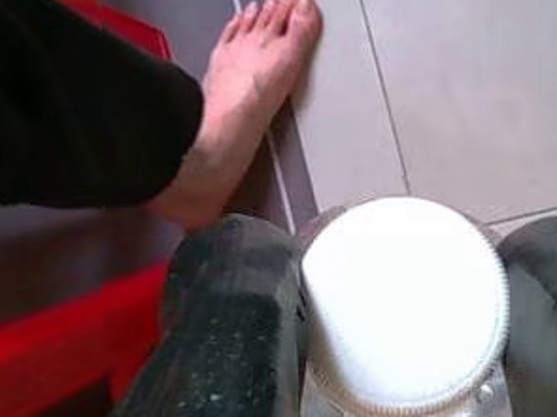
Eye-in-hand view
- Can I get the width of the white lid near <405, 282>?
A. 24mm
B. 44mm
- A
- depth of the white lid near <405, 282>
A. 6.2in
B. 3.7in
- B
